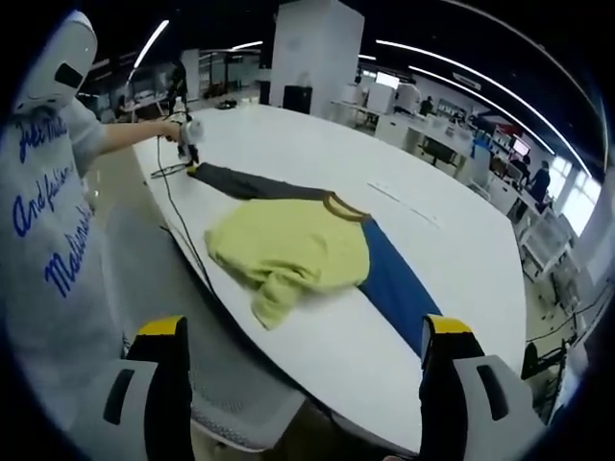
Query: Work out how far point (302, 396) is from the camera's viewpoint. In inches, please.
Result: ~8.5 in
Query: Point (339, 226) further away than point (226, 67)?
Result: No
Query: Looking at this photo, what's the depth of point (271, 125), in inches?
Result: ~40.8 in
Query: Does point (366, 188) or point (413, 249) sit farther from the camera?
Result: Point (366, 188)
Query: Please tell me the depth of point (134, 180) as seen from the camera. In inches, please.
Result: ~21.6 in
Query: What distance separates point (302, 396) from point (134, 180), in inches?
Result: ~32.9 in
